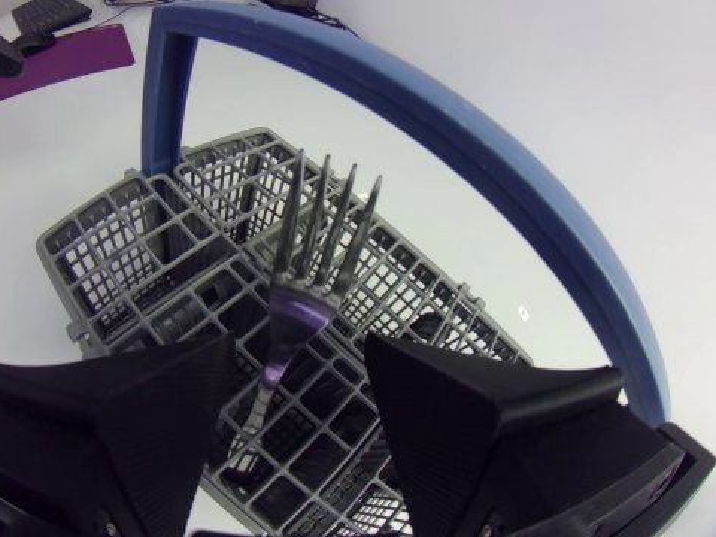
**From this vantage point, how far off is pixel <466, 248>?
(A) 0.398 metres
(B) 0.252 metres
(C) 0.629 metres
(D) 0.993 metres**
(A) 0.398 metres

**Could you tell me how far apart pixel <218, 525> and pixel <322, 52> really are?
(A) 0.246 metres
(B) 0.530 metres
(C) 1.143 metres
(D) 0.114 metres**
(A) 0.246 metres

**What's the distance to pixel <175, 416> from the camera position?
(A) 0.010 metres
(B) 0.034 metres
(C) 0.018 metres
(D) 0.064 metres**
(D) 0.064 metres

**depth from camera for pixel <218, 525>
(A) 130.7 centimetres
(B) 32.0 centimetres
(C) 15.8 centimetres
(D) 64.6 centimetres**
(C) 15.8 centimetres

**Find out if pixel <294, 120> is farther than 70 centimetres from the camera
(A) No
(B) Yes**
(A) No

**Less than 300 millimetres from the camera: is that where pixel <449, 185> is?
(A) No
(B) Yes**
(A) No

